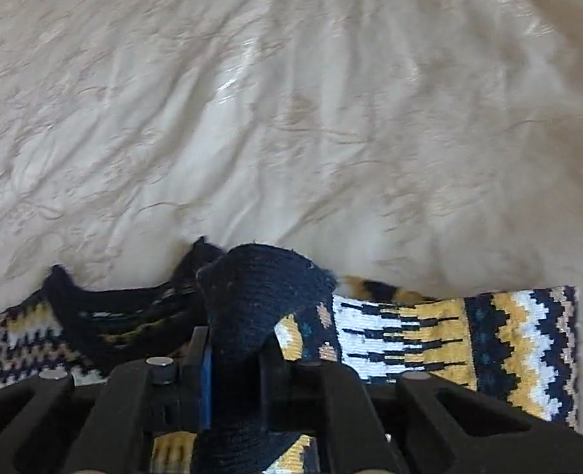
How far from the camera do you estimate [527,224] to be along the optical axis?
0.993ft

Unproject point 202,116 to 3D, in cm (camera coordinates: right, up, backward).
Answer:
(-8.7, 12.0, -47.0)

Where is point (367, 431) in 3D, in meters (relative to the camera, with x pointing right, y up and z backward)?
(0.012, -0.030, -0.072)

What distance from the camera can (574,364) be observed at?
0.806 feet

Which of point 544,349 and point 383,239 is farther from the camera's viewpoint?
point 383,239

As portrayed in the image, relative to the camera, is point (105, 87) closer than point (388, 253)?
No

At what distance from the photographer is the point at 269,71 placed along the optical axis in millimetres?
487

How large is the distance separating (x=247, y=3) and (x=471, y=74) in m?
0.327

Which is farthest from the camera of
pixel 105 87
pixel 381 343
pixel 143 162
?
pixel 105 87

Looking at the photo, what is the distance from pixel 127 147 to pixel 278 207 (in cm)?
21.0

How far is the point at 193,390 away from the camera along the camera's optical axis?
0.320ft

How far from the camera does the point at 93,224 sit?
44.9 cm

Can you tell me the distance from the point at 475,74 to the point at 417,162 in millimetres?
112

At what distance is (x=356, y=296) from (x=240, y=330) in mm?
218

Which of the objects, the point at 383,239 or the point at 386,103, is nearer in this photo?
the point at 383,239

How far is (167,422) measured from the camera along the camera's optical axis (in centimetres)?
9.7

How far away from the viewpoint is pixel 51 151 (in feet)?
1.778

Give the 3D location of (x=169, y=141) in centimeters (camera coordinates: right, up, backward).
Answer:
(-12.3, 9.7, -47.8)

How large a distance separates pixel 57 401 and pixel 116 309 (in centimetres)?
34.2

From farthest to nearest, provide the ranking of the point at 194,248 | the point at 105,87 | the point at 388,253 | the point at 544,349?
the point at 105,87
the point at 194,248
the point at 388,253
the point at 544,349

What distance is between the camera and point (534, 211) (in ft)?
0.999

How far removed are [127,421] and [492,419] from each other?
6.2cm

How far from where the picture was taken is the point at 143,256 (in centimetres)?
41.4
